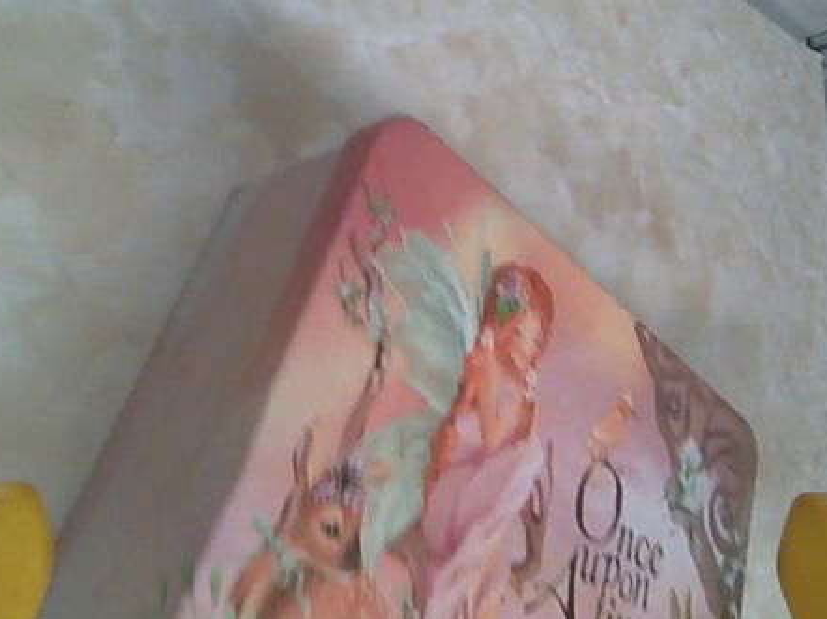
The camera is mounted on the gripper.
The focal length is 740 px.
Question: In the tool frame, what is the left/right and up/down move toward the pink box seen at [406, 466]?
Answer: left: 0.2 cm; down: 6.0 cm

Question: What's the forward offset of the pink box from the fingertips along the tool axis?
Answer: 7.9 cm

